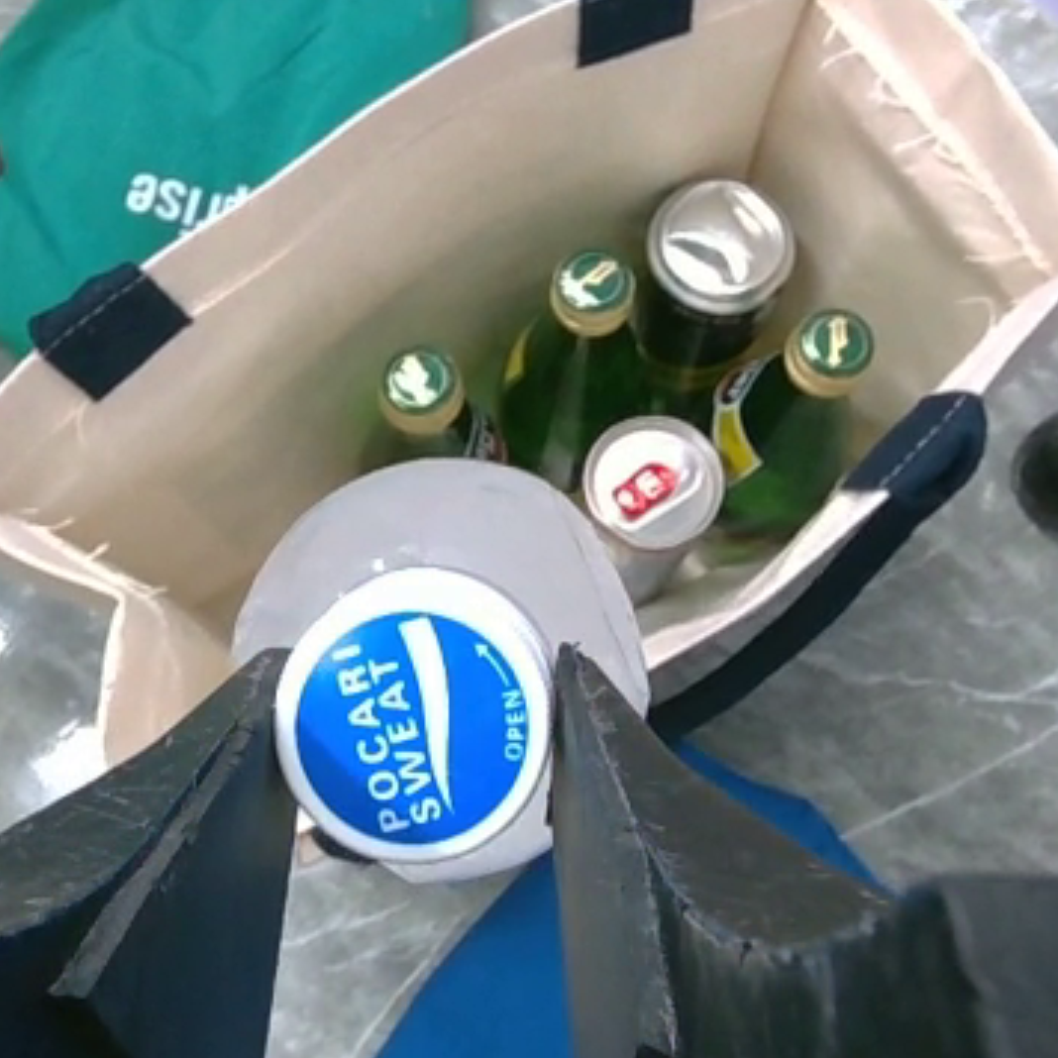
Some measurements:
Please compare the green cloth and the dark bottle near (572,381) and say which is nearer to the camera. the dark bottle
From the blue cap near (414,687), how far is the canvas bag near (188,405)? 28.0 centimeters
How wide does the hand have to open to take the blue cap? 2.9 centimeters
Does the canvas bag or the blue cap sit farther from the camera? the canvas bag
